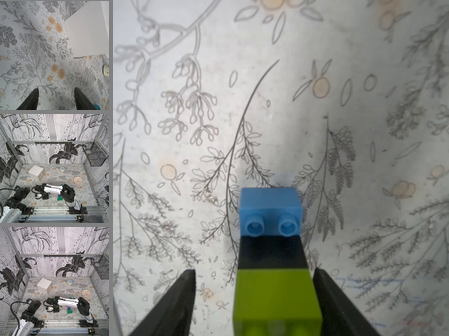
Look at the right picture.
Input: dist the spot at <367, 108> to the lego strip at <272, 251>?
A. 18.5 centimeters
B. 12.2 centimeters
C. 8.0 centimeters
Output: C. 8.0 centimeters
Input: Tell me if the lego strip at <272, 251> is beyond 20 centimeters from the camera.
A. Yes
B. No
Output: B. No
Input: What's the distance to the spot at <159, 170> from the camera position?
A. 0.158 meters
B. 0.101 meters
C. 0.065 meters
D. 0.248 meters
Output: B. 0.101 meters
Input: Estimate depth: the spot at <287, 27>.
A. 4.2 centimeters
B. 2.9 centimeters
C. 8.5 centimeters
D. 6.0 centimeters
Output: C. 8.5 centimeters
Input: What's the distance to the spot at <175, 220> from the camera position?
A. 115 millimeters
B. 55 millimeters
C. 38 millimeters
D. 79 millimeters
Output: A. 115 millimeters
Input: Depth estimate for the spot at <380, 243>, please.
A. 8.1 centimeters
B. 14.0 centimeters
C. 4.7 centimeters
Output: B. 14.0 centimeters
